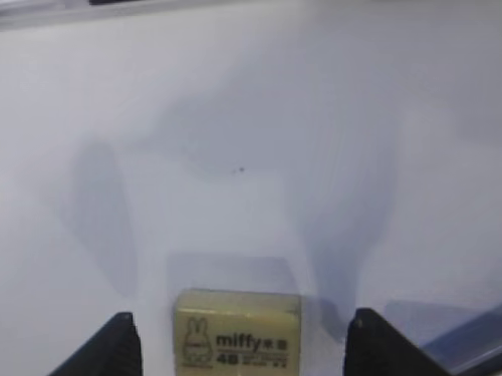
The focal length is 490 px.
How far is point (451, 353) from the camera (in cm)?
12.6
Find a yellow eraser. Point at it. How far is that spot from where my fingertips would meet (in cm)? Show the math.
Where the fingertips would meet: pixel (239, 324), depth ≈ 12.1 cm
Yellow eraser: pixel (237, 337), depth ≈ 12.3 cm
Forward = object depth - fingertip depth = 12.3 - 12.1 = 0.2 cm
Right of the fingertips ≈ 0.0 cm
Down from the fingertips ≈ 0.4 cm
Distance = sqrt(forward^2 + right^2 + down^2) = sqrt(0.2^2 + 0.0^2 + 0.4^2) = 0.4 cm
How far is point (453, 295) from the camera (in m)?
0.12
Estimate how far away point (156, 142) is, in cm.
12.6
